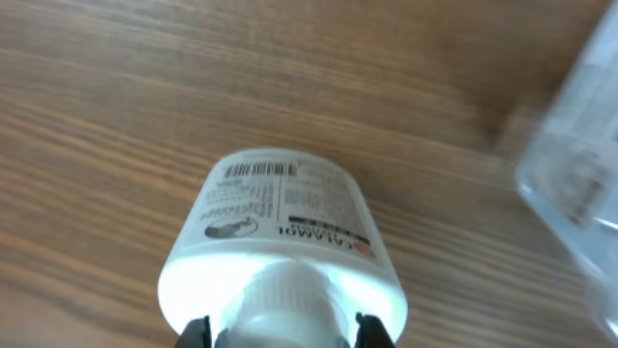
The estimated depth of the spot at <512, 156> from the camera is 0.219 m.
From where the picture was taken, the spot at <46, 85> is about 0.210 m away.
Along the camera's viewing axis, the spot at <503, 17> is 0.197 m out.
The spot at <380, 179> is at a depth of 0.224 m.
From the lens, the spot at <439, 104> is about 0.210 m away.
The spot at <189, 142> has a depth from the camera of 0.219 m.
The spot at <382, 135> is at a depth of 0.216 m.
